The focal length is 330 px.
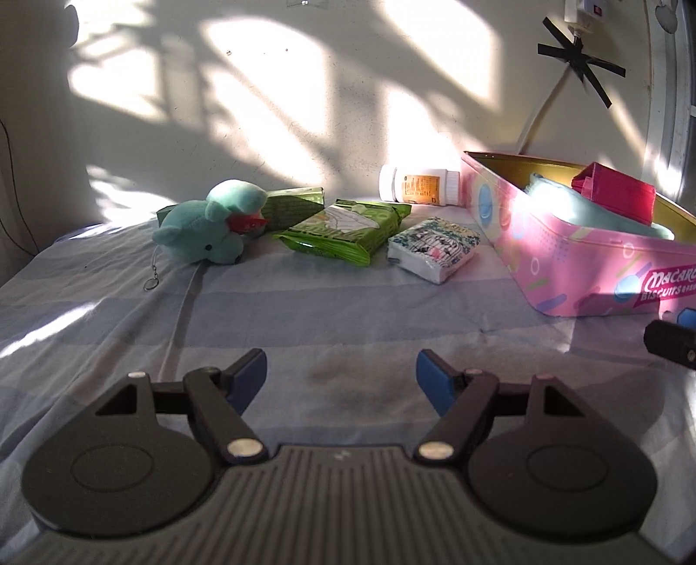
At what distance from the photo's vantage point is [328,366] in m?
0.18

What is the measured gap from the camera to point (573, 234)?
0.558 feet

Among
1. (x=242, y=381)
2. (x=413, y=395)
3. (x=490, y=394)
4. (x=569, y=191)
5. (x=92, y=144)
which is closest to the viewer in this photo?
(x=490, y=394)

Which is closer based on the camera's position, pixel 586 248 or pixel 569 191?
pixel 586 248

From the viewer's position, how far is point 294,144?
41.7 cm

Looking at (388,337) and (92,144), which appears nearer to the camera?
(388,337)

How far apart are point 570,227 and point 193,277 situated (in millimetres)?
296

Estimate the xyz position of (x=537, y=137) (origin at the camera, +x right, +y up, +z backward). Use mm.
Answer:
(318, 229, -414)

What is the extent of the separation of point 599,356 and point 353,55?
1.389ft

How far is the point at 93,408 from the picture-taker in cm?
6.4

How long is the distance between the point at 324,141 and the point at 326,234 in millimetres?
210

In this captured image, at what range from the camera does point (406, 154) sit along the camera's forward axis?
432 millimetres

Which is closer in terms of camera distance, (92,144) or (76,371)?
(76,371)

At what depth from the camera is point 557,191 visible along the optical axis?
0.23 meters

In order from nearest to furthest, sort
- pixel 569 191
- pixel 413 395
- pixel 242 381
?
pixel 242 381
pixel 413 395
pixel 569 191

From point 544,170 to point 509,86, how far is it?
0.14 metres

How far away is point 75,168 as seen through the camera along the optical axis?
385 millimetres

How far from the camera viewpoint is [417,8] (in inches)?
12.22

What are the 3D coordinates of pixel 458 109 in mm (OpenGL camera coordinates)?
(170, 244, -395)

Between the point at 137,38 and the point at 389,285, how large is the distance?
0.48 metres

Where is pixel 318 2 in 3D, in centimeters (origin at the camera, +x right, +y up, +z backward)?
(-2.8, 35.9, -30.5)

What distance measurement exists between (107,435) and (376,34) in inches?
18.36

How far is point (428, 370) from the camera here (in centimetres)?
12.1
